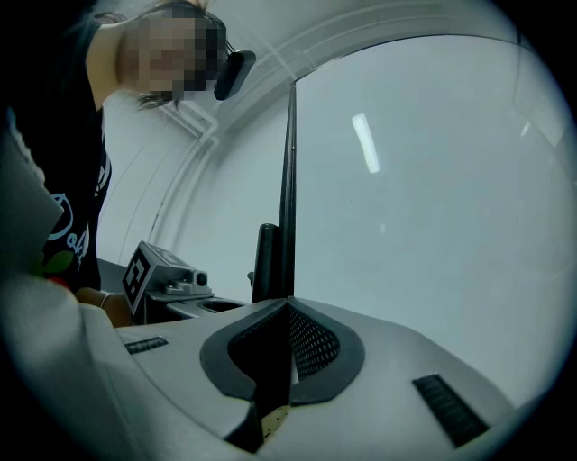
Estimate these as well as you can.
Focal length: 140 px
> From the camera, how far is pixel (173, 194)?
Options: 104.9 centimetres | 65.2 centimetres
104.9 centimetres
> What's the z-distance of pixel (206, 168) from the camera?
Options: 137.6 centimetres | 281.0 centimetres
137.6 centimetres
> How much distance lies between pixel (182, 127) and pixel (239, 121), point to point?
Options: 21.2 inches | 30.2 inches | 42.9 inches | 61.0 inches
30.2 inches
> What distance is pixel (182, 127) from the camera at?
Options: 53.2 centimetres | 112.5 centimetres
112.5 centimetres
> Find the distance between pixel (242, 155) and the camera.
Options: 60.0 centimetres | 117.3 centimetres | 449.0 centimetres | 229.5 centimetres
117.3 centimetres
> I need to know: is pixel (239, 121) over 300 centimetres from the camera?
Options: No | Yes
No
